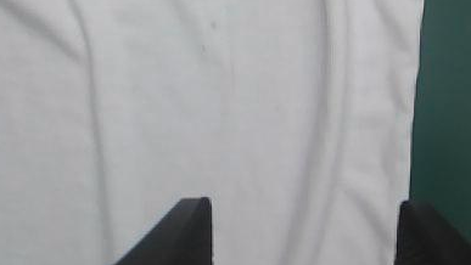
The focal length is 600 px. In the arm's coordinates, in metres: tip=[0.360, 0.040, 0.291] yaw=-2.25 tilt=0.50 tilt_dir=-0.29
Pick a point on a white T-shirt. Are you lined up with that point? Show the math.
White T-shirt: at (164, 12)
Where the gripper would land: (372, 186)
Error right in the image: about -0.123 m
Error up in the image: about 0.096 m
Image right, in the arm's axes = (cos(yaw), sin(yaw)) = (cos(-2.25), sin(-2.25)) = (-0.628, -0.778)
Image up, in the arm's axes = (-sin(yaw), cos(yaw)) = (0.778, -0.628)
Move = error right * image right + error up * image up = -0.123 * (-0.628, -0.778) + 0.096 * (0.778, -0.628) = (0.152, 0.035) m
New position = tip + move = (0.360, 0.040) + (0.152, 0.035) = (0.512, 0.075) m
Length of the move = sqrt(0.152^2 + 0.035^2) = 0.156 m
Lined up (within 0.02 m)? 0.156 >= 0.02, so no
